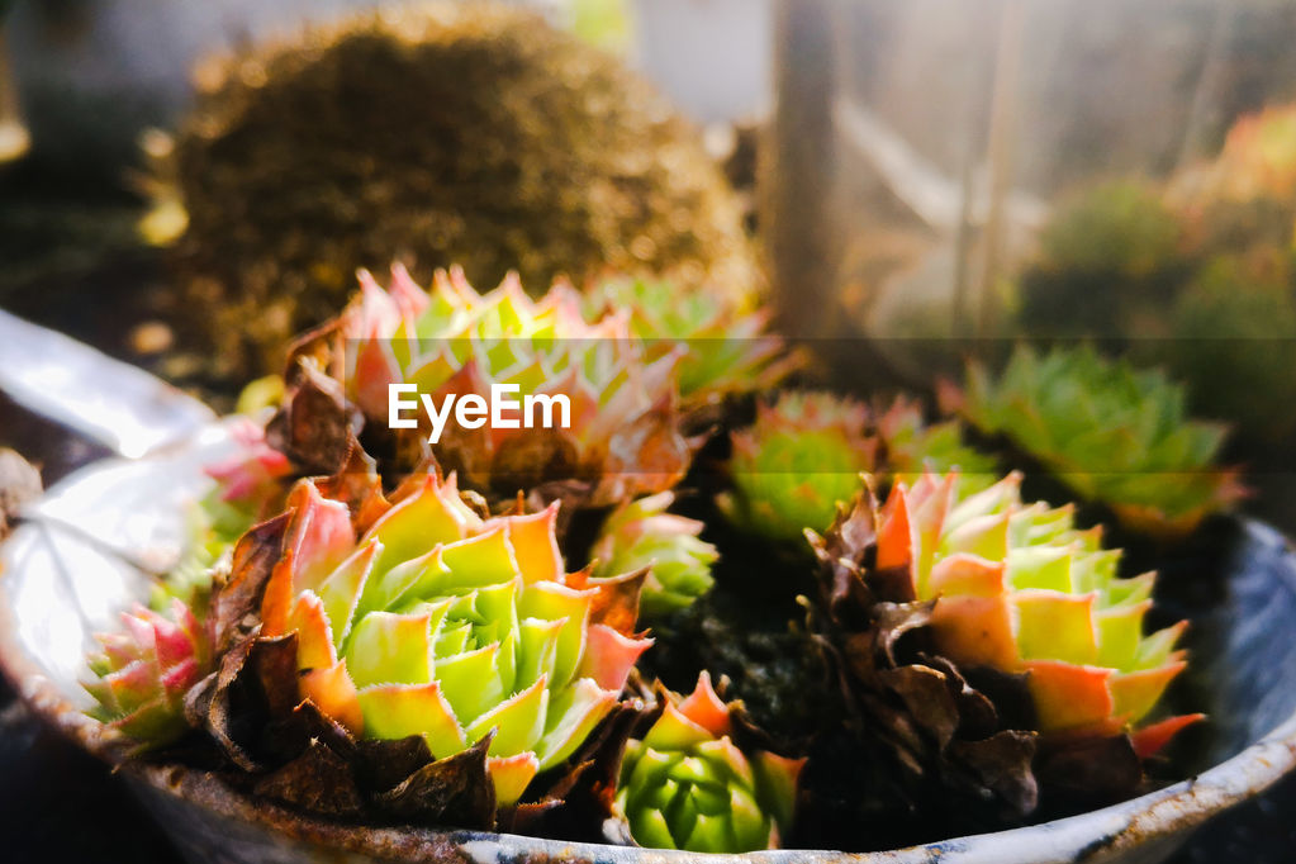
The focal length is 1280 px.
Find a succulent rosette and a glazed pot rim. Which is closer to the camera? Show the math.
Succulent rosette: pixel (475, 364), depth ≈ 17.7 cm
Glazed pot rim: pixel (770, 862), depth ≈ 14.1 cm
Comparison: 14.1 < 17.7
Answer: glazed pot rim
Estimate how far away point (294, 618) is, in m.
0.147
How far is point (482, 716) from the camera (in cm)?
14.9
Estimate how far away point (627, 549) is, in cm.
18.5
